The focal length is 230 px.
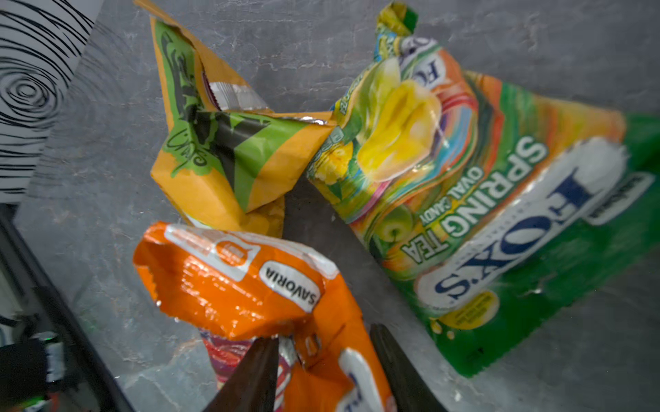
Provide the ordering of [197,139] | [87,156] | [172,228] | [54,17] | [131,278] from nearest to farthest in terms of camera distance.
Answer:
[172,228], [197,139], [131,278], [87,156], [54,17]

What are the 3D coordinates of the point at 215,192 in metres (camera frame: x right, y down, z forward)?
(-0.054, -0.006, 0.115)

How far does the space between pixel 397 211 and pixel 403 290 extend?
4.6 cm

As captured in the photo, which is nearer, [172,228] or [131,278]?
[172,228]

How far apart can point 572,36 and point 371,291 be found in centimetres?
18.9

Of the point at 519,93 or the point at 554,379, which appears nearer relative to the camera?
the point at 519,93

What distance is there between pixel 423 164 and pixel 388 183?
0.065 feet

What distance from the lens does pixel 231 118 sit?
0.126 m

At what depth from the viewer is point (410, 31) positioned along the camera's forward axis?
0.109 metres

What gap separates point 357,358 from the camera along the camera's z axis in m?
0.061

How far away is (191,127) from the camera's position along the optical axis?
117 millimetres

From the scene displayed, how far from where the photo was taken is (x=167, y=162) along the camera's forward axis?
4.67 inches

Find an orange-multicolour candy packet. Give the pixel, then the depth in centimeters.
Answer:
(232, 285), 7.3 centimeters

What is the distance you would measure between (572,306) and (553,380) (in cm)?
3.7

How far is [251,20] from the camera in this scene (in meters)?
0.233

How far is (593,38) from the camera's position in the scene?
0.133m

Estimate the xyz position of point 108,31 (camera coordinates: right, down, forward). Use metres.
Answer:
(-0.309, -0.233, 0.331)

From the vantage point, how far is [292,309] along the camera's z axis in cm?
7.3
